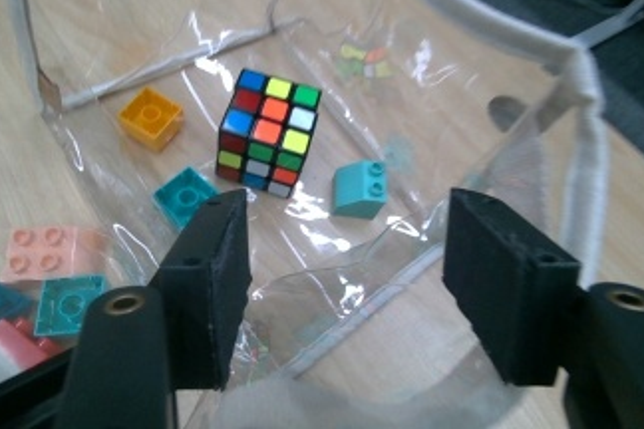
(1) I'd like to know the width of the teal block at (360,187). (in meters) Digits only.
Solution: 0.037
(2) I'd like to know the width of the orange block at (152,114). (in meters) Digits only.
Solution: 0.037
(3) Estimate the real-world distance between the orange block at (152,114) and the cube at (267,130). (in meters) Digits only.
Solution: 0.094
